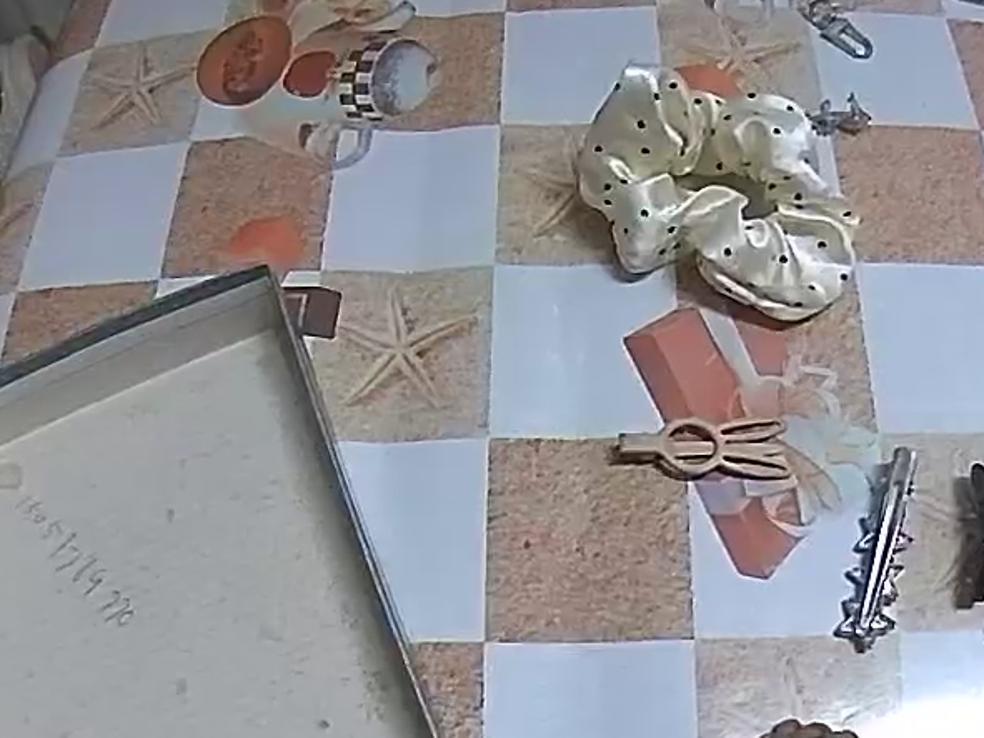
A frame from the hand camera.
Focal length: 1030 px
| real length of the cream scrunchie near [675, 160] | 3.8 in. |
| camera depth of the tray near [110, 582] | 12.4 in. |
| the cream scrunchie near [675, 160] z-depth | 13.1 in. |
